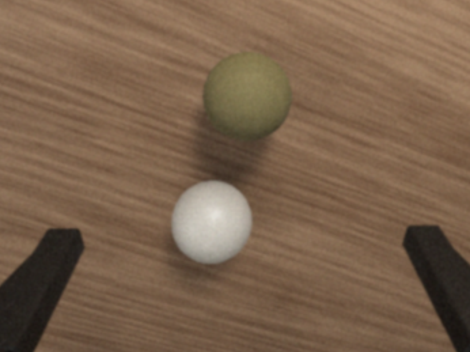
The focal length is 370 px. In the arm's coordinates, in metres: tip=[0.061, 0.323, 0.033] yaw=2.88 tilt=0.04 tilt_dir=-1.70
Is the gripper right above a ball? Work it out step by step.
Ball: pixel (247, 95)
Where the gripper would land: (243, 135)
Offset right in the picture ≈ 0.002 m
Offset up in the picture ≈ 0.019 m
Picture right, in the arm's axes = (cos(yaw), sin(yaw)) = (cos(2.88), sin(2.88)) = (-0.966, 0.259)
Picture up, in the arm's axes = (-sin(yaw), cos(yaw)) = (-0.259, -0.966)
Move = offset right * picture right + offset up * picture up = 0.002 * (-0.966, 0.259) + 0.019 * (-0.259, -0.966) = (-0.007, -0.018) m
Target = tip + move = (0.061, 0.323) + (-0.007, -0.018) = (0.054, 0.305) m
Length of the move = sqrt((-0.007)^2 + (-0.018)^2) = 0.019 m
Lined up (within 0.02 m)? 0.019 < 0.02, so yes
